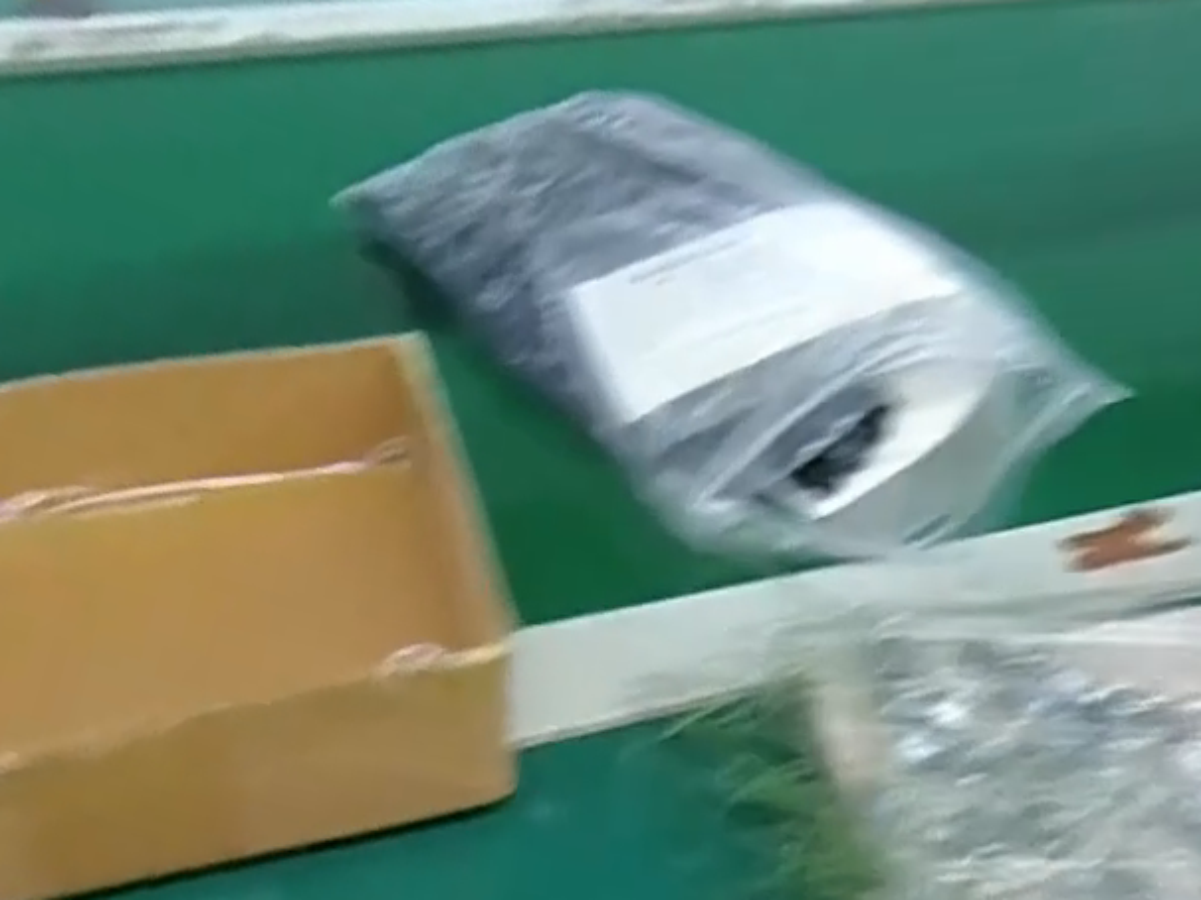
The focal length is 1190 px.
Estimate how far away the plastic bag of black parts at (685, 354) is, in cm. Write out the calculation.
Opposite edges: (534, 109), (974, 534)
True size ~ 24.3 cm
Size in pixels = sqrt((974 - 534)**2 + (534 - 109)**2) = 612 px
Distance from the camera = focal length * true size / size in pixels = 1190 * 24.3 / 612 = 47.2 cm
